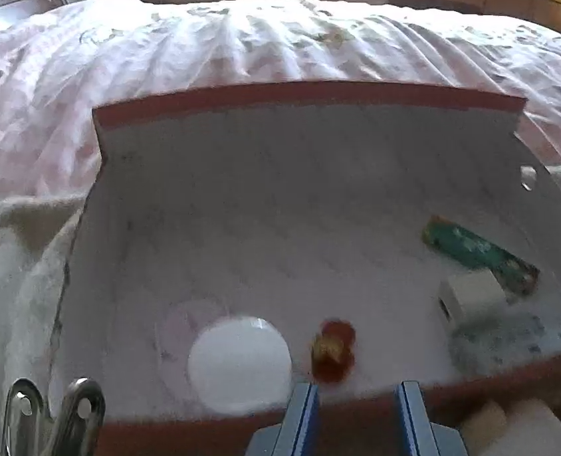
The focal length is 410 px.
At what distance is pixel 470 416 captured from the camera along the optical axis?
14.5 centimetres

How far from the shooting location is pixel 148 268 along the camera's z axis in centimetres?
24.0

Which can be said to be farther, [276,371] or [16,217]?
[16,217]

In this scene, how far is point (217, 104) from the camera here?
223 mm

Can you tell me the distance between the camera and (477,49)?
507 mm

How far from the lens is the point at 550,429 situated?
0.142 metres

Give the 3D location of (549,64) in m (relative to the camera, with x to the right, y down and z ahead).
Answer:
(0.416, -0.290, 0.526)

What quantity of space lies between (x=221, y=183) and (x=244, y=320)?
122 mm

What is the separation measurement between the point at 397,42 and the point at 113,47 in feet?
1.287

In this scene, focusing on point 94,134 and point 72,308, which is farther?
point 94,134

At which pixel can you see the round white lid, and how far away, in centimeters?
(238,371), 14.6 centimeters

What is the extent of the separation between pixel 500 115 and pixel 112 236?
0.850ft

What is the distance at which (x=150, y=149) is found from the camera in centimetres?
23.7

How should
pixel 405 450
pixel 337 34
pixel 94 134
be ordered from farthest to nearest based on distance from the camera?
1. pixel 337 34
2. pixel 94 134
3. pixel 405 450

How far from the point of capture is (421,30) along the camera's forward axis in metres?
0.540

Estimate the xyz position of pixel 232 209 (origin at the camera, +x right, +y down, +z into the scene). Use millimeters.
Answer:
(-32, -13, 272)

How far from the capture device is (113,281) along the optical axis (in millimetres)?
234

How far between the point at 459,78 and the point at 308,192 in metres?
0.301
